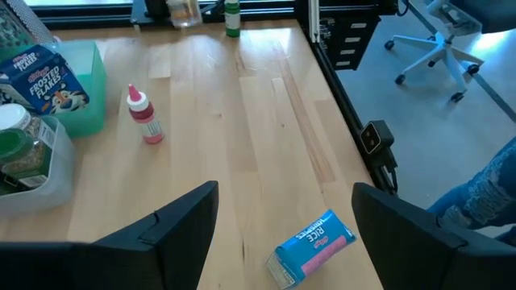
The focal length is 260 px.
Q: Can I get the width of the red-capped bottle near (140, 105)? Report lengths in millimeters. Number only.
A: 35
Q: I'd like to know which is nearer the camera: the blue cereal box near (303, 253) or the red-capped bottle near (140, 105).
A: blue cereal box
